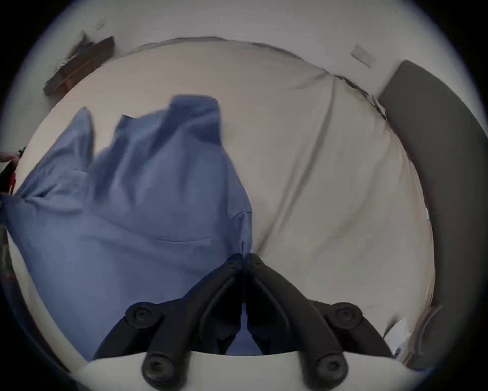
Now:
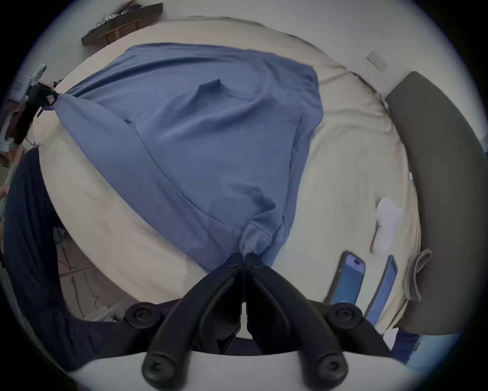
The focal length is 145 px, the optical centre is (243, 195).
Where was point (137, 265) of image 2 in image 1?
out of view
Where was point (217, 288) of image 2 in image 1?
on the gripper
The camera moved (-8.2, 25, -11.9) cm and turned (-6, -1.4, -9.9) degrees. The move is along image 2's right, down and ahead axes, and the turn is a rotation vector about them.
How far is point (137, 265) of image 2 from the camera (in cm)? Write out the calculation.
In image 1: out of view, so can't triangulate
Depth by eye ≈ 12.0 cm
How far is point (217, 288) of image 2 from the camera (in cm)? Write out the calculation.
In image 1: it moves with the camera, so can't triangulate
Depth by eye ≈ 6.6 cm
